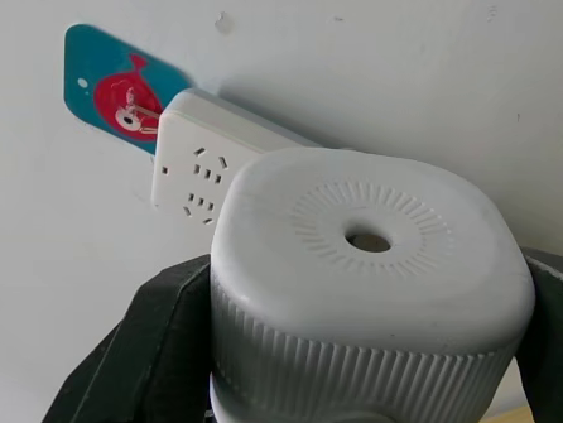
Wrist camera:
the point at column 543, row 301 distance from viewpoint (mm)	78
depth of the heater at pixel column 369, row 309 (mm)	72
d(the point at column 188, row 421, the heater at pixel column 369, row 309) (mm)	32
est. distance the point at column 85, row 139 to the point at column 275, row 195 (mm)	258
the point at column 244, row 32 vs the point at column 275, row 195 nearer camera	point at column 275, row 195
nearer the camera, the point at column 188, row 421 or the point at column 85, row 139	point at column 188, row 421
